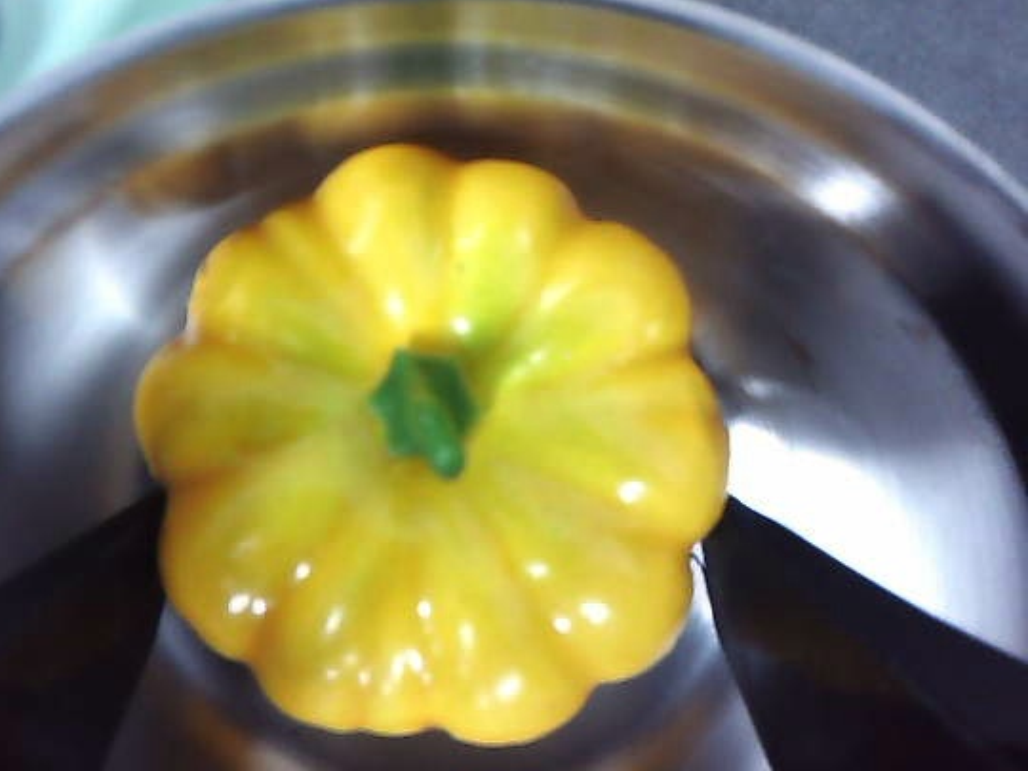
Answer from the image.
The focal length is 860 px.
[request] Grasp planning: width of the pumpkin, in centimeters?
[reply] 6.7cm
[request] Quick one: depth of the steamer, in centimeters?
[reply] 14.8cm
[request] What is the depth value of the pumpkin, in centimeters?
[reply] 9.1cm
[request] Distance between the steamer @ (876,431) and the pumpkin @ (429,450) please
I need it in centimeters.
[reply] 9.5cm
